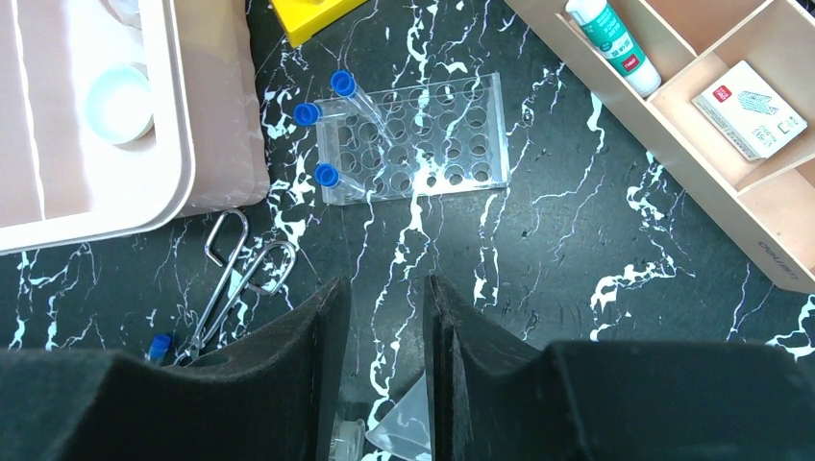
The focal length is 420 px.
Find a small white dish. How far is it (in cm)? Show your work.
Position in the image: (120, 100)
Edges: (115, 68), (121, 143)
Apparent span = √((121 − 115)² + (143 − 68)²) = 75 px
Physical span ≈ 6.2 cm
Depth = focal length × physical span / apparent span = 420 × 6.2 / 75 = 34.7 cm
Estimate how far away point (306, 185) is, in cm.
33.6
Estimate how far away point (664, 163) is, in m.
0.293
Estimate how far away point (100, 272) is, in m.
0.364
